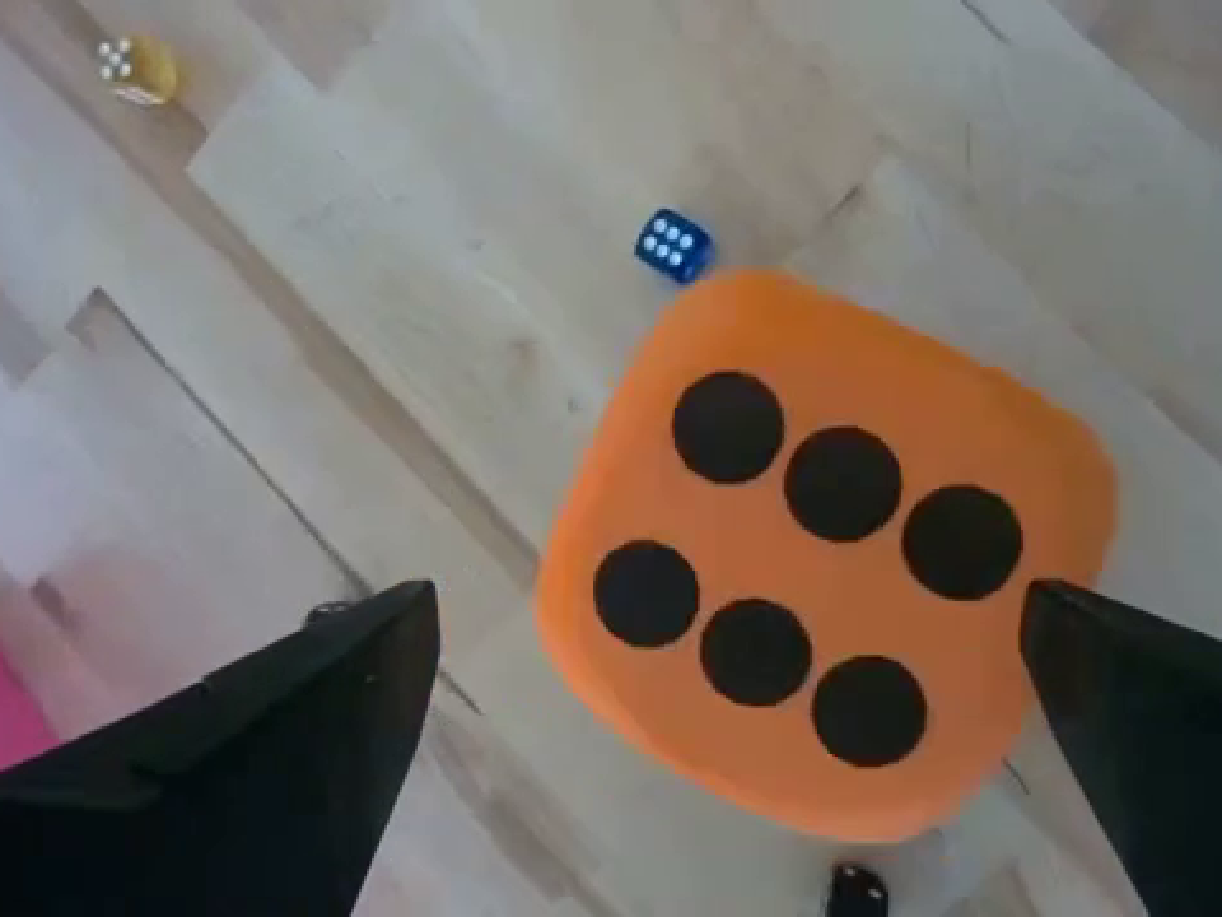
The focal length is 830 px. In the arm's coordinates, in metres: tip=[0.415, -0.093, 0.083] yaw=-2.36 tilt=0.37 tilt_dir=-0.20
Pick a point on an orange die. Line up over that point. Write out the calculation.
Orange die: at (828, 592)
Where the gripper would land: (750, 588)
Gap right in the picture ≈ 0.012 m
Gap up in the picture ≈ -0.001 m
Picture right, in the arm's axes = (cos(yaw), sin(yaw)) = (cos(-2.36), sin(-2.36)) = (-0.710, -0.704)
Picture up, in the arm's axes = (-sin(yaw), cos(yaw)) = (0.704, -0.710)
Move = gap right × picture right + gap up × picture up = 0.012 × (-0.710, -0.704) + (-0.001) × (0.704, -0.710) = (-0.009, -0.008) m
Goal = tip + move = (0.415, -0.093) + (-0.009, -0.008) = (0.406, -0.101) m
Distance to move = √((-0.009)² + (-0.008)²) = 0.012 m
Already lined up (within 0.02 m)? 0.012 < 0.02, so yes
